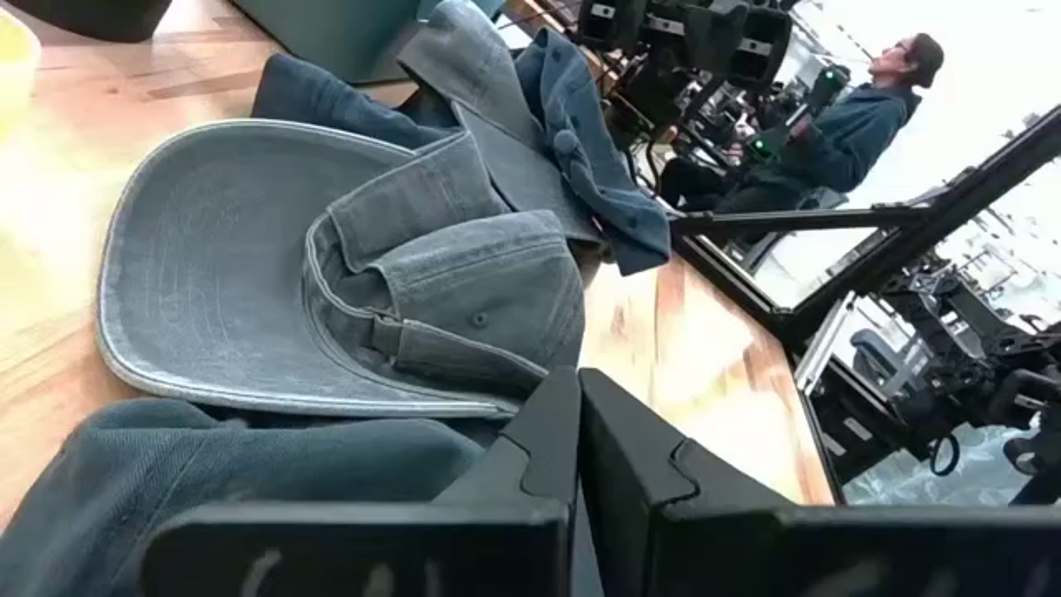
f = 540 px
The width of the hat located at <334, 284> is 0.197 meters.
